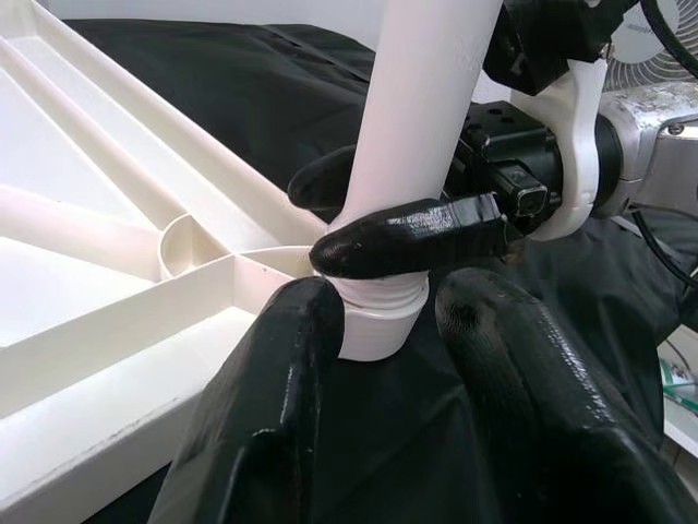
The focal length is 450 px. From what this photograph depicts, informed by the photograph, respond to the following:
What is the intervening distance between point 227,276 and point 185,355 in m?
0.033

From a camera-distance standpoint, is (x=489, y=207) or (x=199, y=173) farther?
(x=199, y=173)

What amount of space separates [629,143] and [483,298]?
0.150 metres

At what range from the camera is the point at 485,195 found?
15.4cm

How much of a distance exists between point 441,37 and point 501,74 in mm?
46

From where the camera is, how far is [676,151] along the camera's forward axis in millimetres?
183

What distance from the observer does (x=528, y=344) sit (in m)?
0.066

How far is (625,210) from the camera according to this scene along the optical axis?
0.678 ft

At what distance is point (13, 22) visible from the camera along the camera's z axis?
364 millimetres

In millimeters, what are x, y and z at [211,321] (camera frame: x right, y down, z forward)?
(-56, 23, 173)

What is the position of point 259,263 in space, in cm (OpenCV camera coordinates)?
(-3.7, 0.0, 17.2)

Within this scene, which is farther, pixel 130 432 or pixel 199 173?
pixel 199 173

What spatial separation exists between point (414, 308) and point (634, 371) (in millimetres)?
167

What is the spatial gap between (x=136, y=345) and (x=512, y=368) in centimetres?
13.6

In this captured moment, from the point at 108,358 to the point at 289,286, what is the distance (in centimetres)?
9.7

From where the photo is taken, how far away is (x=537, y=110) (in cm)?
17.6

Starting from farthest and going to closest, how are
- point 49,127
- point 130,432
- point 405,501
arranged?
1. point 49,127
2. point 405,501
3. point 130,432

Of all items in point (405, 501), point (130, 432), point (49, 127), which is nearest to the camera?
point (130, 432)

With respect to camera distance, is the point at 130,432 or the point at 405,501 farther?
the point at 405,501

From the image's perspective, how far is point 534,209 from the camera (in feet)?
0.524

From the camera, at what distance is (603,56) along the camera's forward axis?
15.3 centimetres

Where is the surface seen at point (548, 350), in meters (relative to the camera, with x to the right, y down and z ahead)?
(0.028, 0.013, 0.065)

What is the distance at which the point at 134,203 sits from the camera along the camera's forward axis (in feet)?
0.761
